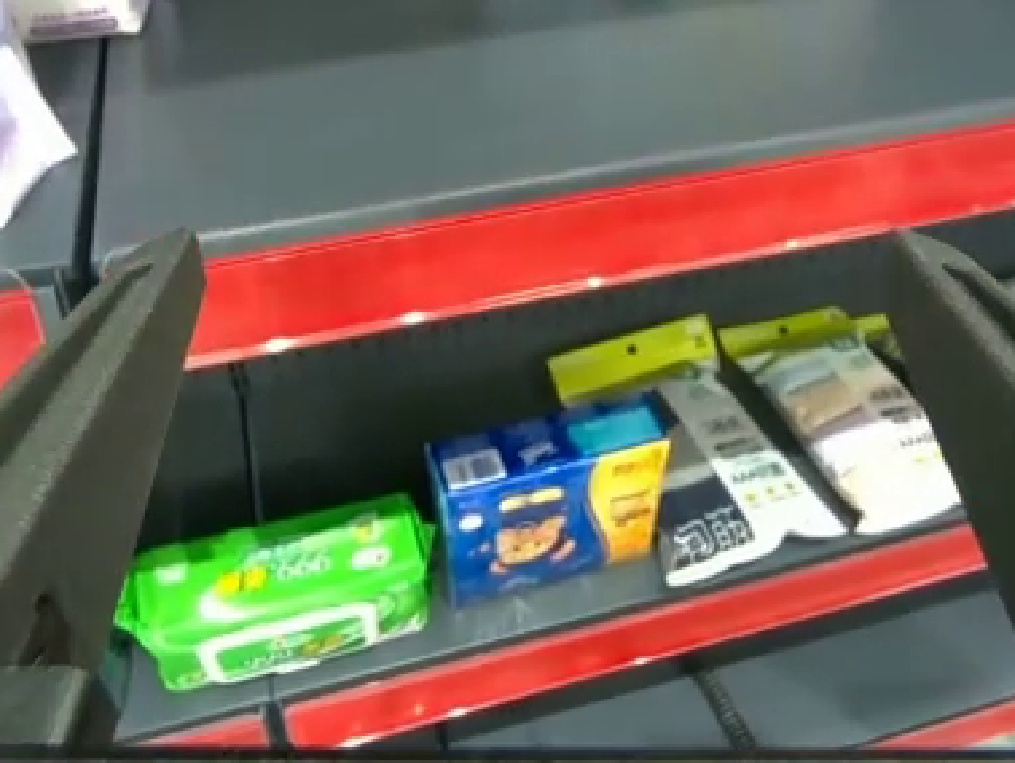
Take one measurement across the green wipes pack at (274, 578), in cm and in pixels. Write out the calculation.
Real size: about 10.5 cm
Edge pixels: (263, 527), (294, 671)
Size in pixels = sqrt((294 - 263)^2 + (671 - 527)^2) = 147 px
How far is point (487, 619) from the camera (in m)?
0.65
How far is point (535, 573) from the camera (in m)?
0.65
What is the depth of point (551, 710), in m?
0.98
